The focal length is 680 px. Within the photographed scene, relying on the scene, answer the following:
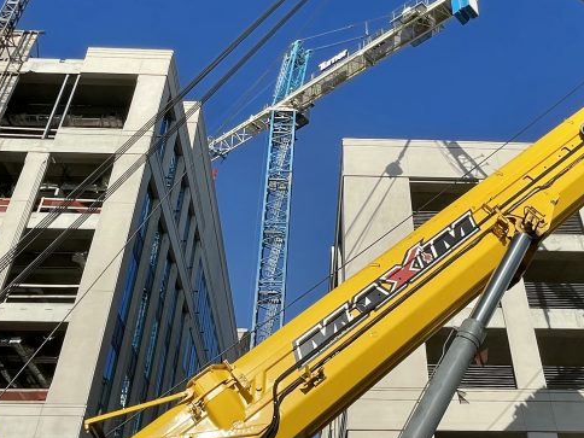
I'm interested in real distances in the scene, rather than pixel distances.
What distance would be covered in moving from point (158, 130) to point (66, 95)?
195 inches

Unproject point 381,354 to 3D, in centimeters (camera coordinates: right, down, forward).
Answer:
(150, 222, 1140)

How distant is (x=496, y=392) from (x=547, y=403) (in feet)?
5.46

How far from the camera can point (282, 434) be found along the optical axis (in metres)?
10.6

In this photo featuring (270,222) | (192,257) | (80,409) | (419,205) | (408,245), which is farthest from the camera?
(270,222)

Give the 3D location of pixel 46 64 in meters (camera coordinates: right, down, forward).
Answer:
(-11.30, -7.18, 32.00)

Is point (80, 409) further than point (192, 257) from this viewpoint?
No

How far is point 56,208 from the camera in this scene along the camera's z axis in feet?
92.6

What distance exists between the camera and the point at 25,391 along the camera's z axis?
77.0 ft

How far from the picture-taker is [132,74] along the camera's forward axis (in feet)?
103

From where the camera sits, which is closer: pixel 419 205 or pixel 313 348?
pixel 313 348

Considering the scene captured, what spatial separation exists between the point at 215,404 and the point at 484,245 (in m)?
5.75

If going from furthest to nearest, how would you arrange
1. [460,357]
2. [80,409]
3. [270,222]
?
1. [270,222]
2. [80,409]
3. [460,357]

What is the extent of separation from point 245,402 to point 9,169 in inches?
918

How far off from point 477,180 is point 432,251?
16.0 metres

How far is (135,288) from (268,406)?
754 inches

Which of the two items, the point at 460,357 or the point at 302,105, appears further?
the point at 302,105

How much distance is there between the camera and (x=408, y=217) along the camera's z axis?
25.8m

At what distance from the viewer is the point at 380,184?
27978mm

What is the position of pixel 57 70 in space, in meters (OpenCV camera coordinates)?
(-10.71, -6.84, 31.73)

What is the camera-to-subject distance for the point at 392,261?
40.9 feet

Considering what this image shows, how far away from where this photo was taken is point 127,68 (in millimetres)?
31554

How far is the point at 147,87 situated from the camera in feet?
101
